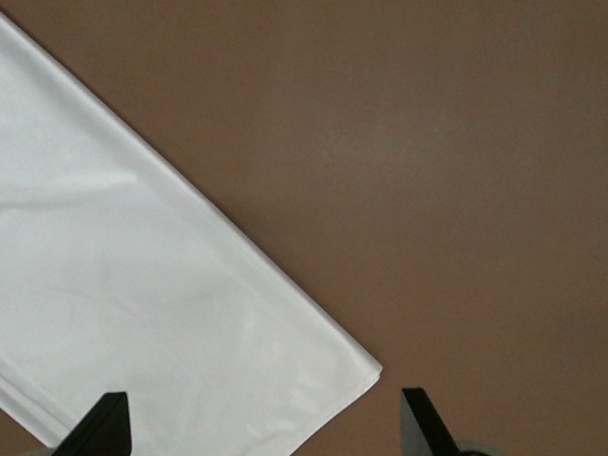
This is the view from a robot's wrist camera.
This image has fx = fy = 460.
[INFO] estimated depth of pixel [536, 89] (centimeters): 43
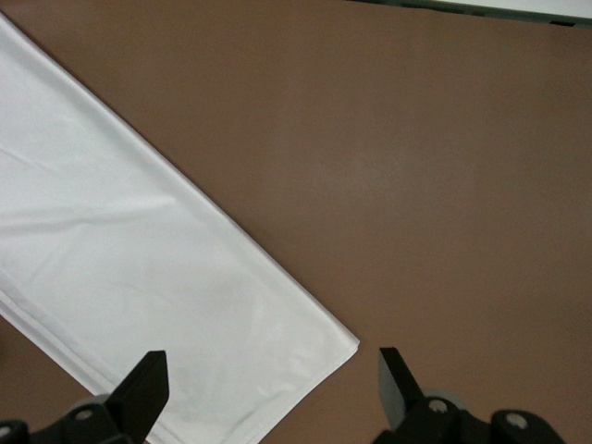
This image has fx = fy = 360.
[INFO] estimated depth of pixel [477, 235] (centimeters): 46
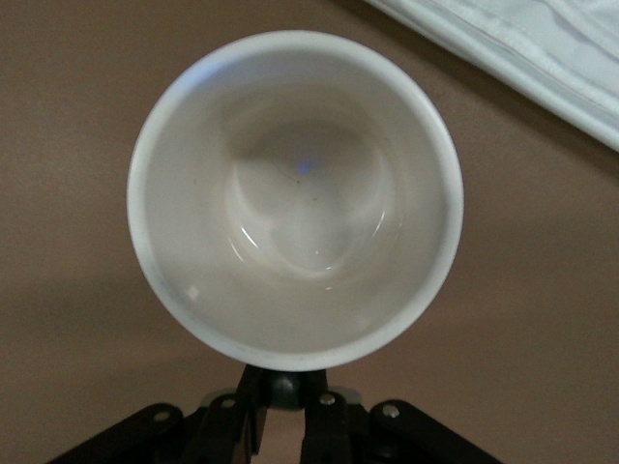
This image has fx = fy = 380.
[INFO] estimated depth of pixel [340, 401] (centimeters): 12
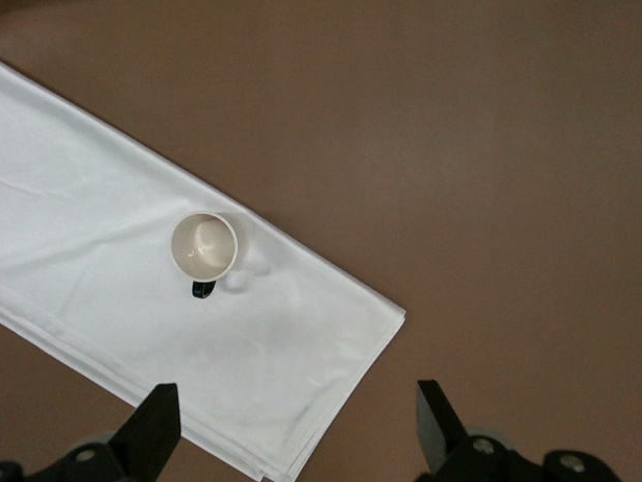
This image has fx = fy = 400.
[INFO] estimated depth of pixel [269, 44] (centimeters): 48
